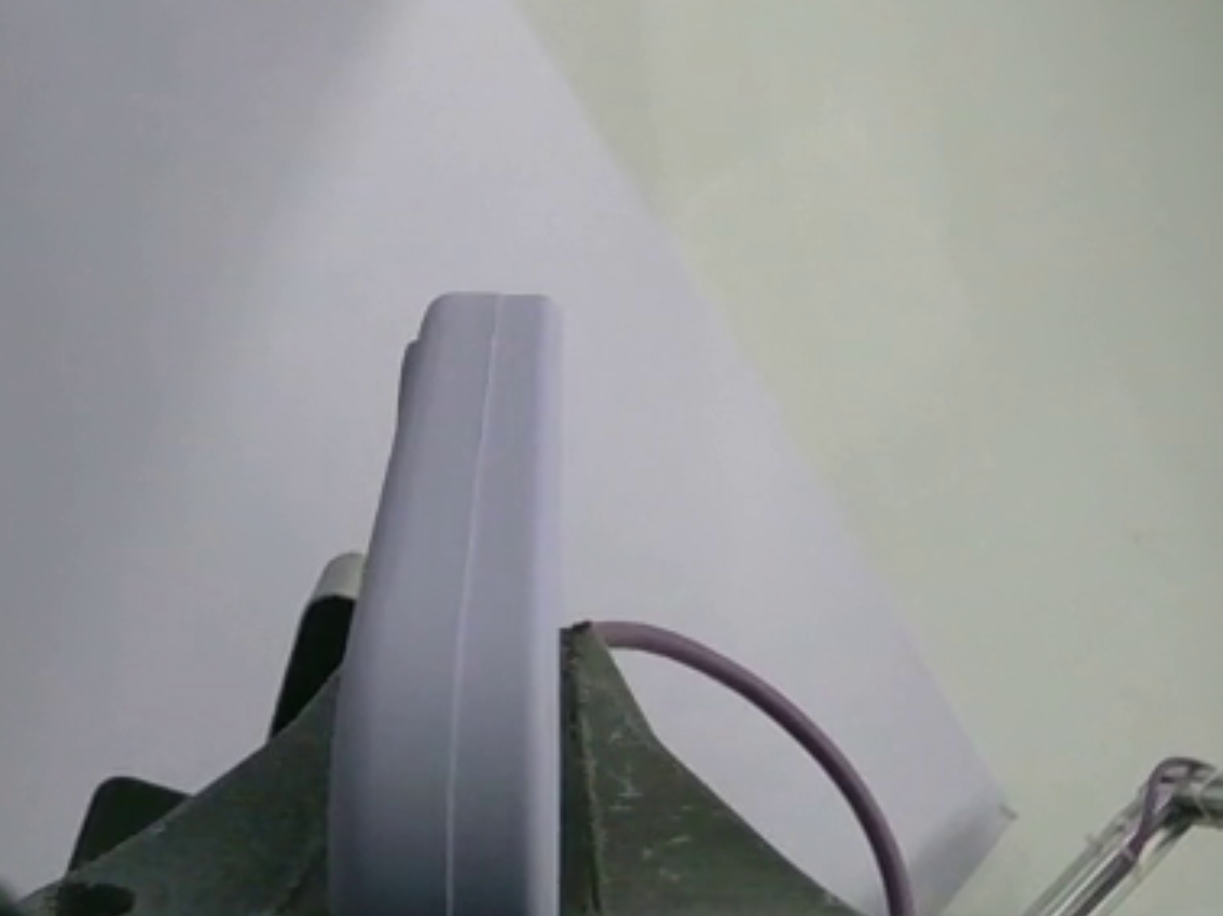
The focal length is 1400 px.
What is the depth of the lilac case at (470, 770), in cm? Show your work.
Real span ≈ 1.3 cm
Edge pixels: (331, 770), (558, 770)
Apparent span = 558 - 331 = 227 px
Distance = focal length × real span / apparent span = 1400 × 1.3 / 227 = 8.0 cm
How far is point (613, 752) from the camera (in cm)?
10.3
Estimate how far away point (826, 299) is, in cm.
108.9
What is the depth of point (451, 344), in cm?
11.2
